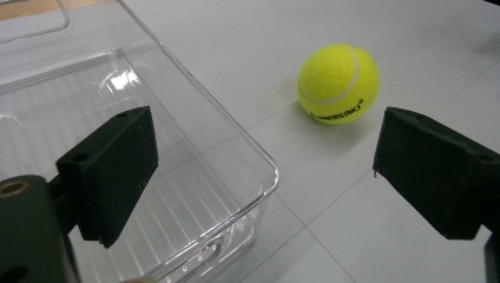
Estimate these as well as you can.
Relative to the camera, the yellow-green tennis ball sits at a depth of 19.2 centimetres.
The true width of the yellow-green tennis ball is 6.1 centimetres.
